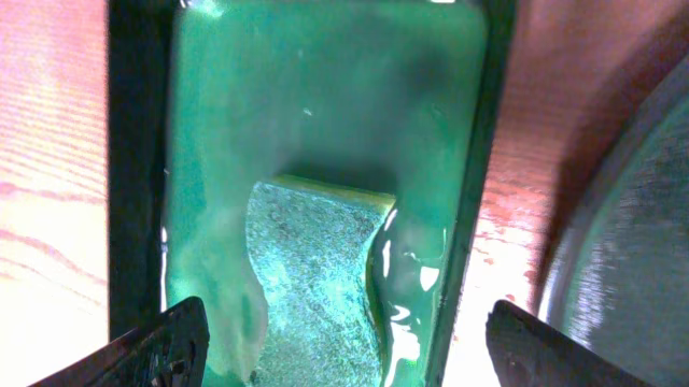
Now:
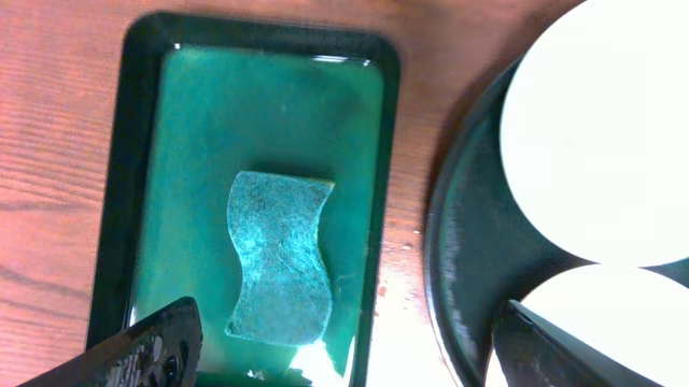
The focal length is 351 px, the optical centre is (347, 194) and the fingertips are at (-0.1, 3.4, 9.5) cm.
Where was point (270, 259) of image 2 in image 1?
[296, 308]
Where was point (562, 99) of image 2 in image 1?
out of view
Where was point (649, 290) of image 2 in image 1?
out of view
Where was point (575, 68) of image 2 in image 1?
out of view
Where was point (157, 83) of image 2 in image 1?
[169, 52]
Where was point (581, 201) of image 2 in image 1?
out of view
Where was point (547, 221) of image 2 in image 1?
out of view
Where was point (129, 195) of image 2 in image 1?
[145, 203]
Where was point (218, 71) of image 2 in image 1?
[239, 29]
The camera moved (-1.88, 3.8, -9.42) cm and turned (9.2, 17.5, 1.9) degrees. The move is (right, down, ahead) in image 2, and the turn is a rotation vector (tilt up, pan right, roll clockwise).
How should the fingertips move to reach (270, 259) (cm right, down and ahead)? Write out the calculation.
In image 1: (296, 308)
Lens distortion: small
Without the rotation = (296, 308) rotated by (-9.2, -17.5, -1.9) degrees = (174, 394)
Disparity in y = 394 - 259 = 135 px
Pixels from centre = 394 - 194 = 200 px
Depth = (focal length * move down - pixels from centre * move ahead) / disparity = (351 * 3.8 - 200 * (-9.42)) / 135 = (1333.8 - (-1884)) / 135 = 3217.8 / 135 = 23.8 cm
Right of the camera = (x - centre x) * depth / focal length = (270 - 347) * 23.8 / 351 = -5.2 cm
Down from the camera = (y - centre y) * depth / focal length = (259 - 194) * 23.8 / 351 = 4.4 cm
From the fingertips = (right, down, depth) - fingertips = (-5.2, 4.4, 23.8) - (-0.1, 3.4, 9.5) = (-5.1, 1.0, 14.3) cm
Would closing now pinch that exact spot? no
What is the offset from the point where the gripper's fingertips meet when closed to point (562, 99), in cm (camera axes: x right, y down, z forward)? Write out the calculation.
In image 1: out of view, so can't triangulate
Estimated depth ~ 24.9 cm
Right of the camera ~ 15.5 cm
Down from the camera ~ -6.8 cm
From the fingertips = (right, down, depth) - fingertips = (15.5, -6.8, 24.9) - (-0.1, 3.4, 9.5) = (15.6, -10.2, 15.4) cm
Would closing now pinch that exact spot? no
